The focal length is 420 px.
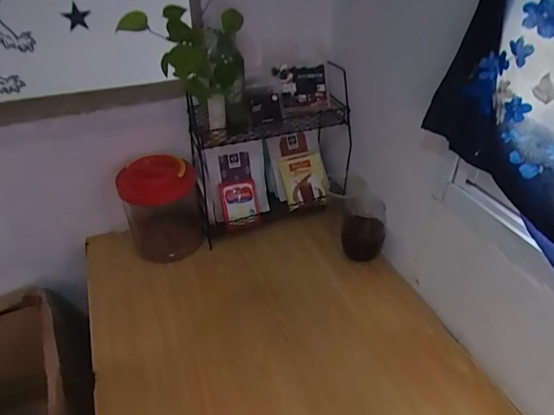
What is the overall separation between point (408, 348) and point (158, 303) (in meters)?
0.437

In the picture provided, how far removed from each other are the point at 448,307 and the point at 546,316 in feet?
0.565

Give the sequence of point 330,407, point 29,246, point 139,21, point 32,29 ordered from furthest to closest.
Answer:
point 32,29
point 29,246
point 139,21
point 330,407

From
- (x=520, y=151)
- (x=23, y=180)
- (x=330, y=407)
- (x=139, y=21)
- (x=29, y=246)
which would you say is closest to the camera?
(x=520, y=151)

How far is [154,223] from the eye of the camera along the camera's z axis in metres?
0.854

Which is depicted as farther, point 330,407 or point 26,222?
point 26,222

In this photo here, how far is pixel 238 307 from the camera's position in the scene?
0.724m

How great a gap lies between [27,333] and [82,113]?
1.560 feet

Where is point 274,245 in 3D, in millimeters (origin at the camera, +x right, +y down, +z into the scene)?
(-5, 78, 845)

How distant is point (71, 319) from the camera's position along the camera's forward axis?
0.937 m

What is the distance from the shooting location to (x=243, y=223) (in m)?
0.863

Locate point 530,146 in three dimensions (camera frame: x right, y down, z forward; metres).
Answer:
(0.255, -0.061, 0.419)

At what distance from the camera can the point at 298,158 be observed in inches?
36.10

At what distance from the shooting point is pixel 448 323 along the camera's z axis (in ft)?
2.235

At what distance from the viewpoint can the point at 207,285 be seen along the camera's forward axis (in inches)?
30.31

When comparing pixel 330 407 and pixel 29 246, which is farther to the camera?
pixel 29 246

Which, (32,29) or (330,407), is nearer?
(330,407)

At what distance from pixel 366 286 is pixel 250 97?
0.420m

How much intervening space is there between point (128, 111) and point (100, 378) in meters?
0.445

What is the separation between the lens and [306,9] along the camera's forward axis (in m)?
0.844

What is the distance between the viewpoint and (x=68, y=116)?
2.394 ft

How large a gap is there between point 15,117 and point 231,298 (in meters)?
0.512

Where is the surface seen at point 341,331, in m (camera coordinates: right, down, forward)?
(0.106, 0.205, 0.689)
